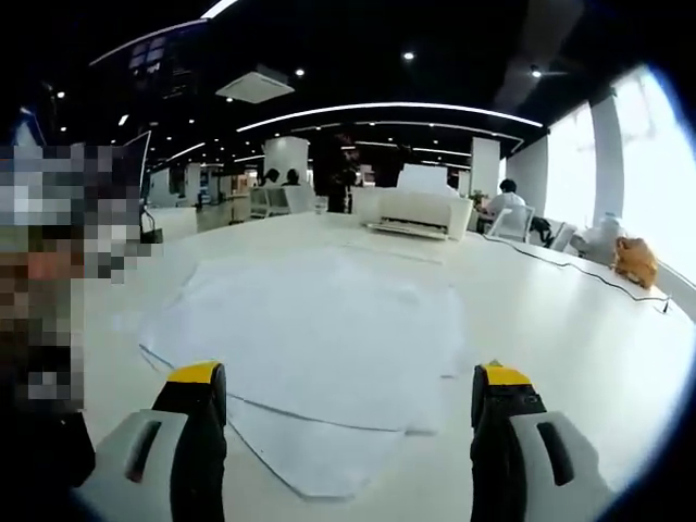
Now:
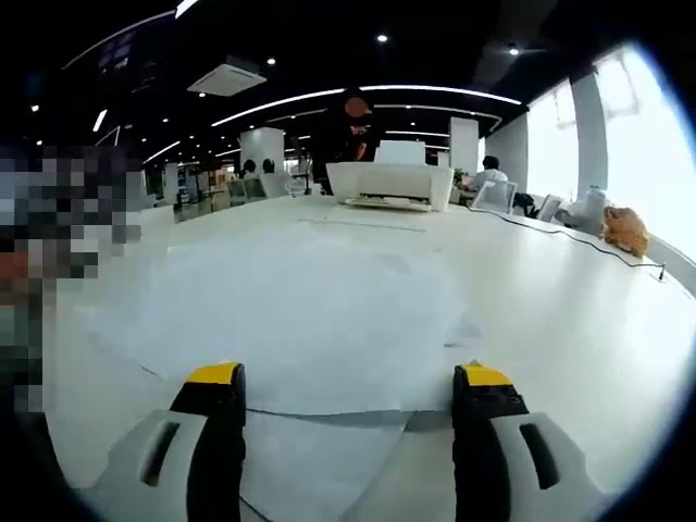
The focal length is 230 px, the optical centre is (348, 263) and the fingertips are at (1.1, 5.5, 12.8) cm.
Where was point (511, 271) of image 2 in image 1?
[519, 304]
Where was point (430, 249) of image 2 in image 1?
[443, 280]
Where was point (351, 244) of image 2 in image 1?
[369, 271]
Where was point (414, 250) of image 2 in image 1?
[429, 281]
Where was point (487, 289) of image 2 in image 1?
[493, 323]
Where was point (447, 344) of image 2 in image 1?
[444, 375]
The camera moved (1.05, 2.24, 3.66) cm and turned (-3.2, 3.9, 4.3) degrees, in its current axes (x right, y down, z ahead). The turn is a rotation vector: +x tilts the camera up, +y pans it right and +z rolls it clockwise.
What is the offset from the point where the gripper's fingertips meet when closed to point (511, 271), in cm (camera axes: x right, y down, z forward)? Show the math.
Match in image 1: (519, 304)
Lens distortion: too large to triangulate
Depth by eye ≈ 24.7 cm
Right of the camera ≈ 21.6 cm
Down from the camera ≈ 1.0 cm
Offset = (right, down, depth) − fingertips = (21.6, 1.0, 24.7) − (1.1, 5.5, 12.8) = (20.5, -4.5, 11.9) cm
If I closed now, would that point be between the fingertips? no
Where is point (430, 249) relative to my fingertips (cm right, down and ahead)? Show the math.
Match in image 1: (443, 280)
Lens distortion: too large to triangulate
Depth by eye ≈ 32.4 cm
Right of the camera ≈ 12.1 cm
Down from the camera ≈ -2.1 cm
Offset = (right, down, depth) − fingertips = (12.1, -2.1, 32.4) − (1.1, 5.5, 12.8) = (11.0, -7.6, 19.6) cm
If I closed now, would that point be between the fingertips? no
